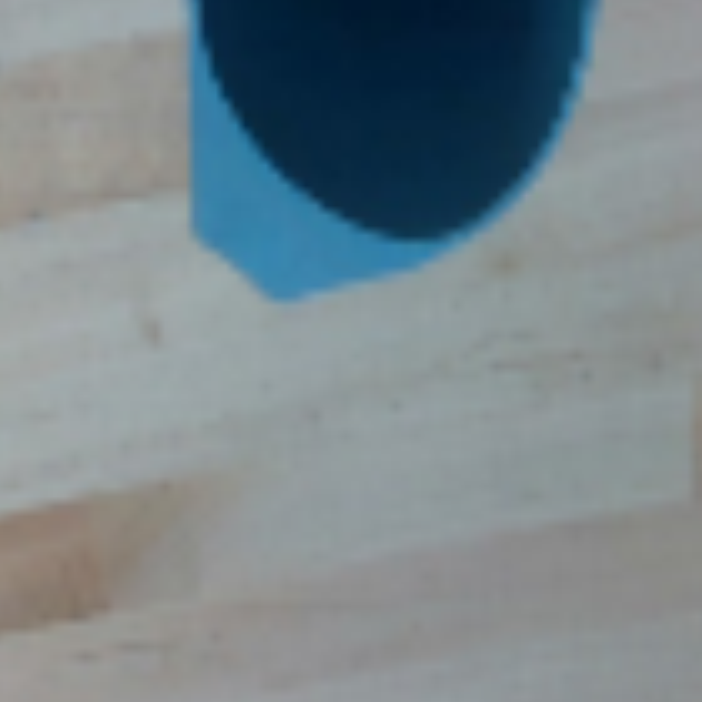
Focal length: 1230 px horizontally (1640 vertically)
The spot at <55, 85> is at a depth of 0.339 meters.
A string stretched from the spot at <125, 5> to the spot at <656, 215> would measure 0.153 meters.
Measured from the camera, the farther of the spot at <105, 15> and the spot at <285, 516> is the spot at <285, 516>.
